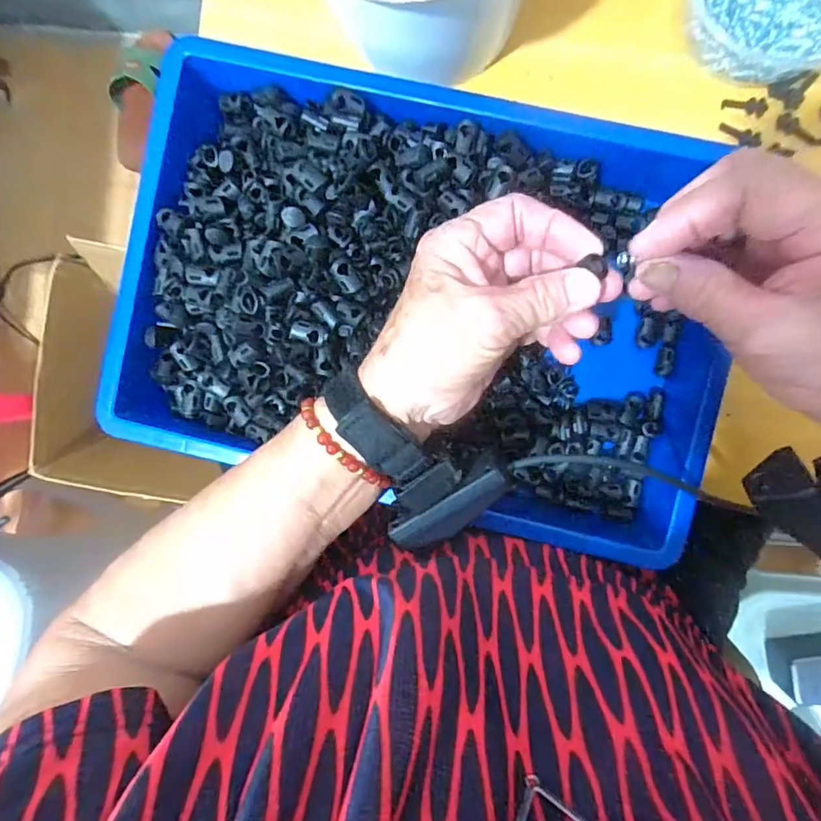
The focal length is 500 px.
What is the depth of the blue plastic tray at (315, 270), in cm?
31.8
